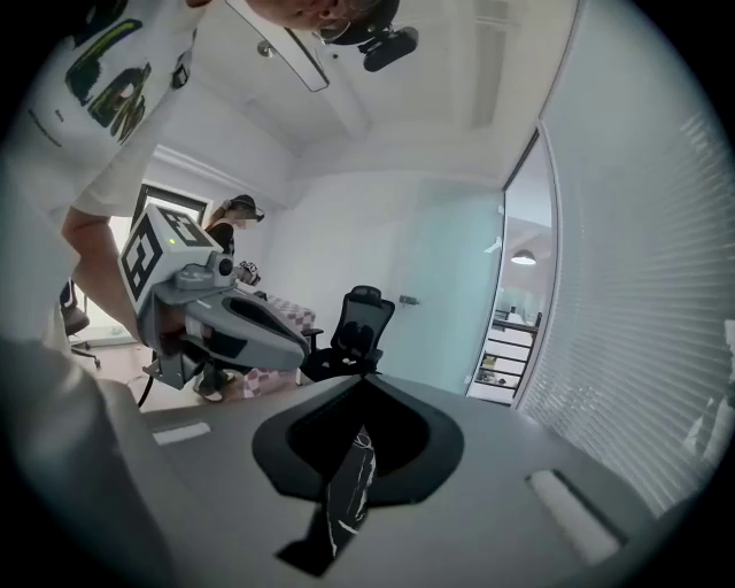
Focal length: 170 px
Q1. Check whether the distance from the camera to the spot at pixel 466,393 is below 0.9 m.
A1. No

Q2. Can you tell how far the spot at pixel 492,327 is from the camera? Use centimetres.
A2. 170.4

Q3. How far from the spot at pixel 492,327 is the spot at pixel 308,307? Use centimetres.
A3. 228.7

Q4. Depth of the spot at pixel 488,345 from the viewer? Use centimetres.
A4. 171.4

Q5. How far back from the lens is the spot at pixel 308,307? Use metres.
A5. 2.249

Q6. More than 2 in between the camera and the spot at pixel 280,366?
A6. Yes

